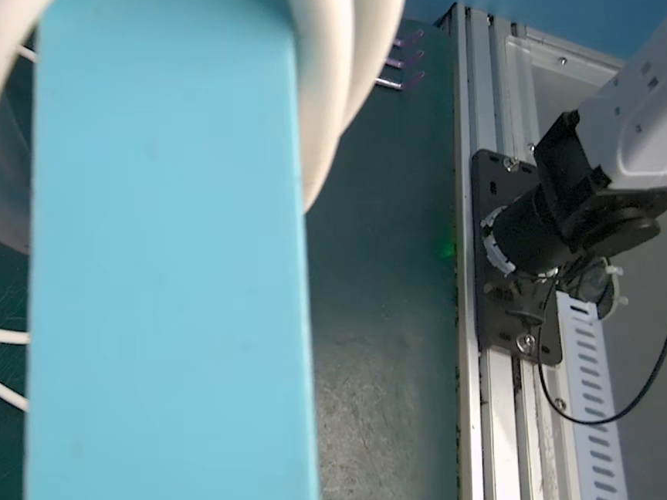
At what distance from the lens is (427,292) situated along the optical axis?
1.594 ft

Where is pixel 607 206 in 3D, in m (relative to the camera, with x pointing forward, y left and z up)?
(0.424, -0.174, 0.030)

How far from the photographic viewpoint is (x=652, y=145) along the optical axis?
1.246ft

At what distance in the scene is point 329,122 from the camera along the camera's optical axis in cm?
7.0

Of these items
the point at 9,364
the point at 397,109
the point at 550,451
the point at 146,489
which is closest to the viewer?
the point at 146,489

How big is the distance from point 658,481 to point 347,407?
0.833ft

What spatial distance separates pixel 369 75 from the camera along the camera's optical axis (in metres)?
0.075

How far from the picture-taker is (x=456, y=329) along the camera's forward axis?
1.589 feet

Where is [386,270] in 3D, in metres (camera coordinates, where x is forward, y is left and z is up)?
(0.477, -0.038, -0.016)

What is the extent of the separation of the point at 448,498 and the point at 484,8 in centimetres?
50.9

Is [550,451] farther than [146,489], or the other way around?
[550,451]

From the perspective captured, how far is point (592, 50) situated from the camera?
72.3 cm

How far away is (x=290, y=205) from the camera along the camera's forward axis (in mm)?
58

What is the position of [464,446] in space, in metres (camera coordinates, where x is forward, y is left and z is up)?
(0.444, -0.088, -0.135)

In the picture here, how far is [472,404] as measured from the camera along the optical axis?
1.495 ft

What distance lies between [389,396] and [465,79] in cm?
33.7

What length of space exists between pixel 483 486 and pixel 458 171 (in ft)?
0.835

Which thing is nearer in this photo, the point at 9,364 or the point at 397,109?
the point at 9,364

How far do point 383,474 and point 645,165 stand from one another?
9.95 inches

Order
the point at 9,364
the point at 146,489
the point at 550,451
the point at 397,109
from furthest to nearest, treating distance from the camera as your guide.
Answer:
1. the point at 397,109
2. the point at 550,451
3. the point at 9,364
4. the point at 146,489

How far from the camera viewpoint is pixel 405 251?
492 mm

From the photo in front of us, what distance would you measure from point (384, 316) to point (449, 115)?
23.3 cm
